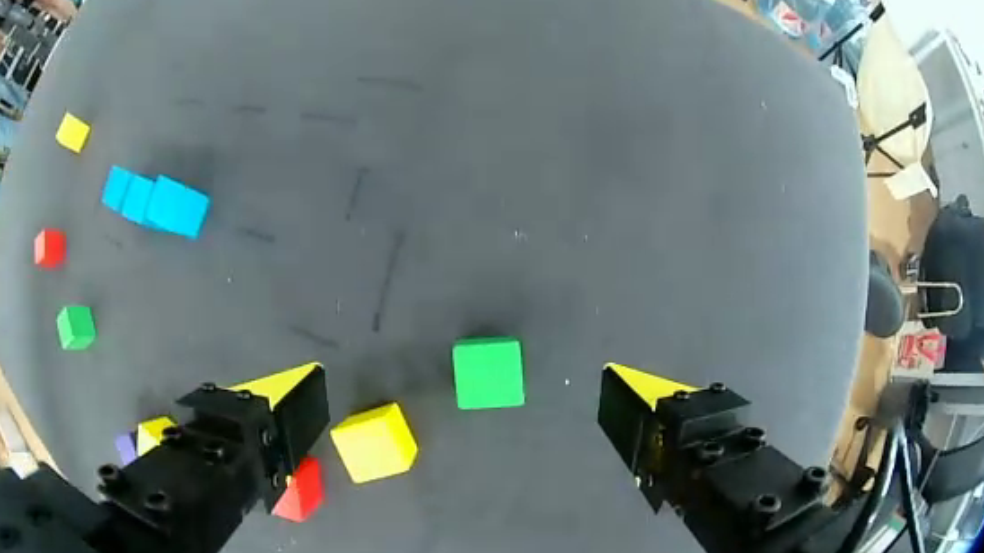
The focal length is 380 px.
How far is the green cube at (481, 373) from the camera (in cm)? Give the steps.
True size: about 2.9 cm
Edges: (455, 375), (521, 371)
Size in the image = sqrt((521 - 455)^2 + (375 - 371)^2) = 66 px
Depth = focal length * true size / size in the image = 380 * 2.9 / 66 = 16.7 cm
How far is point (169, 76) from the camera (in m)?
0.237
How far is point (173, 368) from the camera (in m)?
0.191
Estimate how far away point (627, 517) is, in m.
0.169
